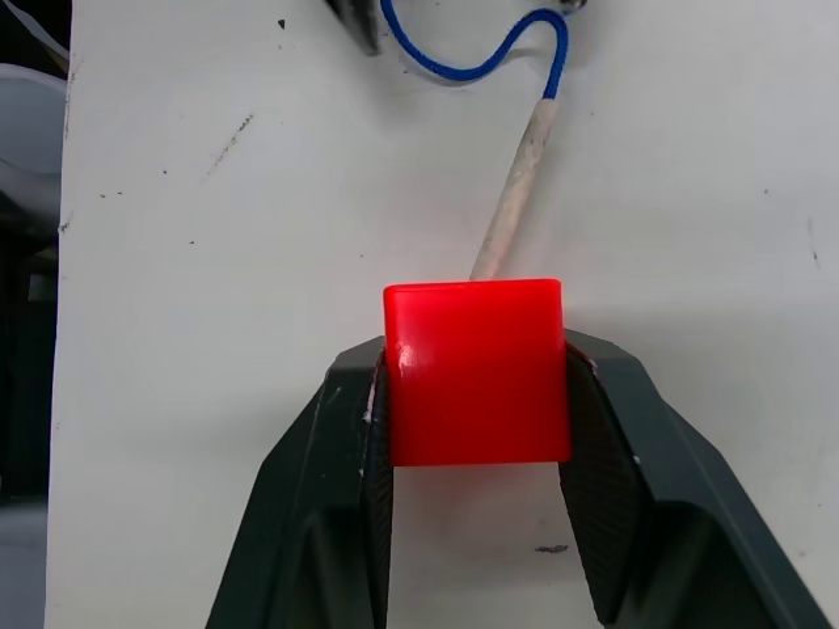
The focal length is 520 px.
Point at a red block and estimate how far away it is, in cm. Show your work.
Position in the image: (479, 374)
Edge pixels: (473, 282), (480, 463)
Apparent size = √((480 − 473)² + (463 − 282)²) = 181 px
Actual size ≈ 2.9 cm
Depth = focal length × actual size ÷ apparent size = 520 × 2.9 ÷ 181 = 8.3 cm
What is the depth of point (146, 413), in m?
0.109
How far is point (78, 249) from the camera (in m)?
0.119
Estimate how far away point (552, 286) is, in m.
0.083
